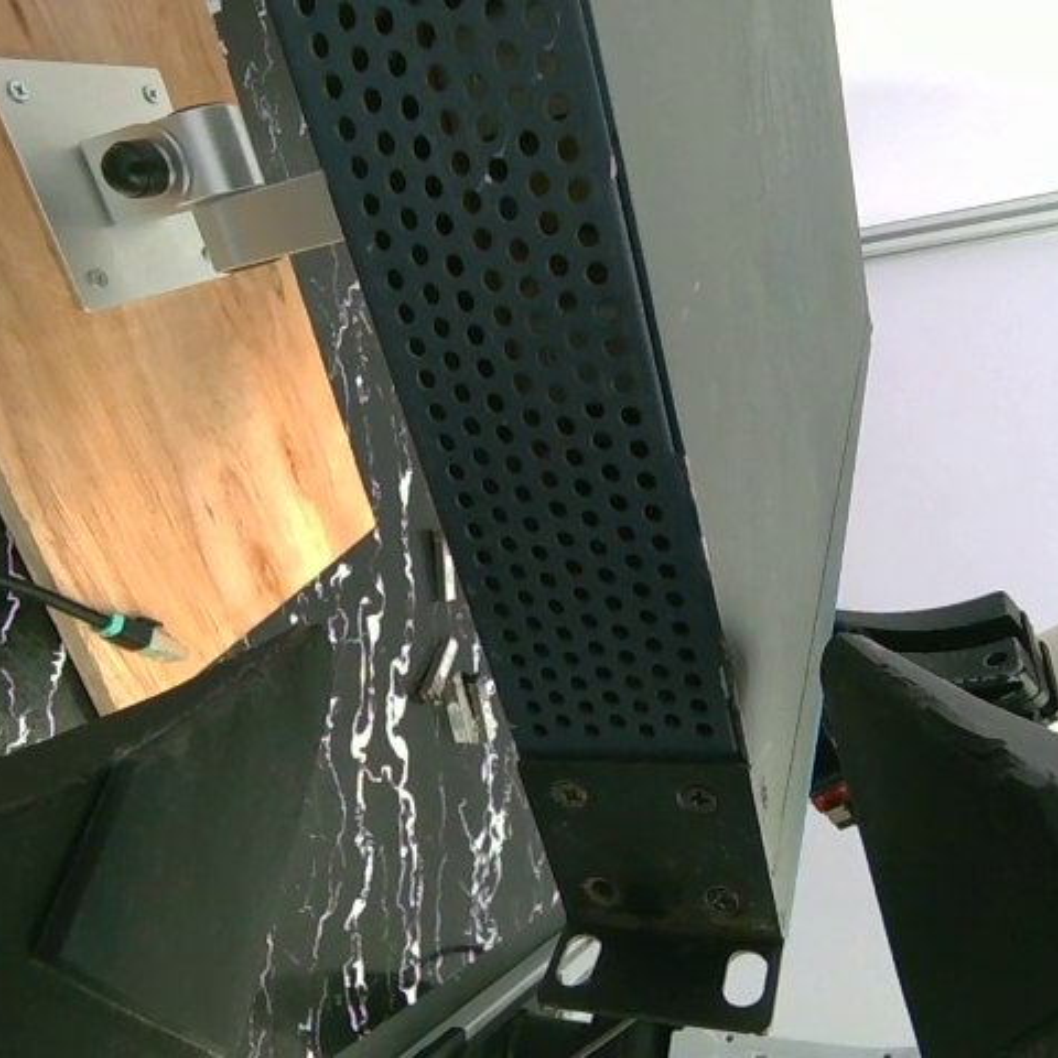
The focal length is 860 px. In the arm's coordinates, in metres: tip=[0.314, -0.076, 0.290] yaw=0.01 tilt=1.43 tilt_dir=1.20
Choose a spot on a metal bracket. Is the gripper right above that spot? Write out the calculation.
Metal bracket: pixel (155, 179)
Where the gripper would land: (505, 652)
Offset right in the picture ≈ 0.073 m, after correcting for the viewing angle (in raw pixels, the point is left of the landing spot)
Offset up in the picture ≈ 0.222 m
Picture right, in the arm's axes = (cos(yaw), sin(yaw)) = (cos(0.01), sin(0.01)) = (1.000, 0.010)
Picture up, in the arm's axes = (-sin(yaw), cos(yaw)) = (-0.010, 1.000)
Move = offset right × picture right + offset up × picture up = 0.073 × (1.000, 0.010) + 0.222 × (-0.010, 1.000) = (0.071, 0.223) m
Goal = tip + move = (0.314, -0.076) + (0.071, 0.223) = (0.385, 0.147) m
Distance to move = √(0.071² + 0.223²) = 0.234 m
Lined up (within 0.02 m)? 0.234 ≥ 0.02, so no
